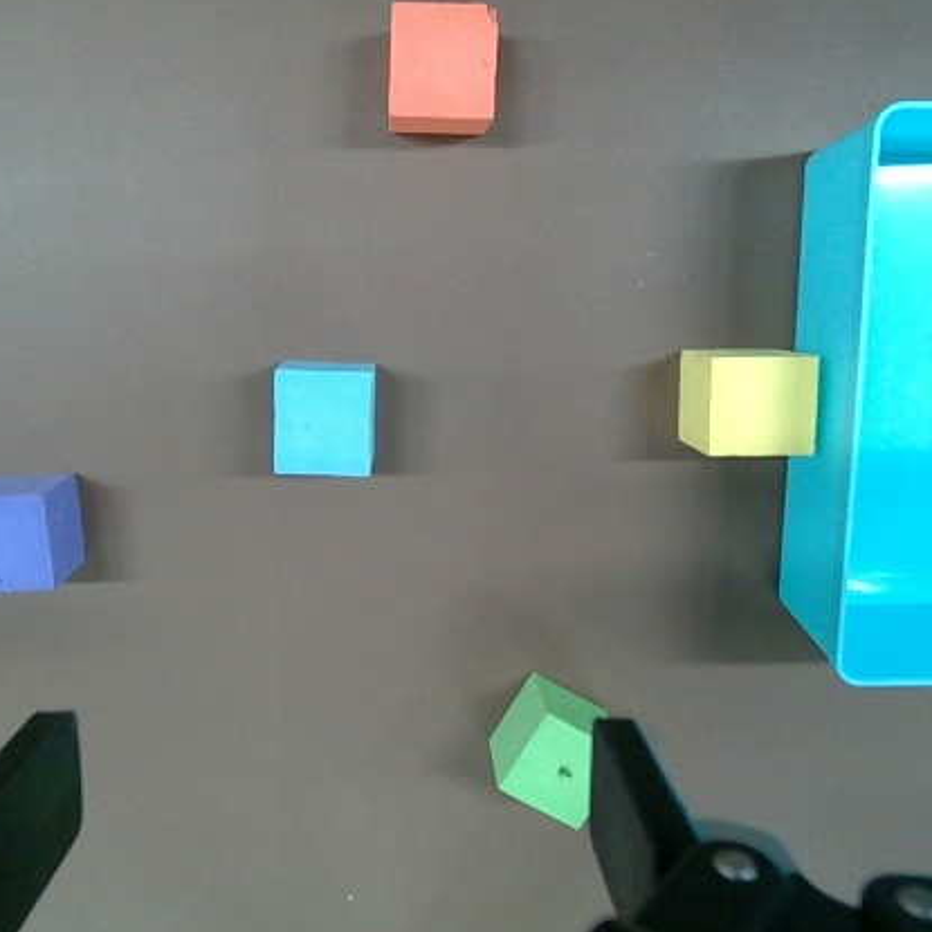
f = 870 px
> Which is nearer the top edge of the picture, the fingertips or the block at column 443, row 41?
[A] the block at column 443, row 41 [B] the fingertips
A
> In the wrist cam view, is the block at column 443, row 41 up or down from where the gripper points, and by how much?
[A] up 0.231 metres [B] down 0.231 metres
A
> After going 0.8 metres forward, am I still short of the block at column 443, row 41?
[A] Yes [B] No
B
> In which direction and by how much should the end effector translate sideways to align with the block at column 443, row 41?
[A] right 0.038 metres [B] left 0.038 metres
A
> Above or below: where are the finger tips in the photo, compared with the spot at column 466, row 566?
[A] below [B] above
A
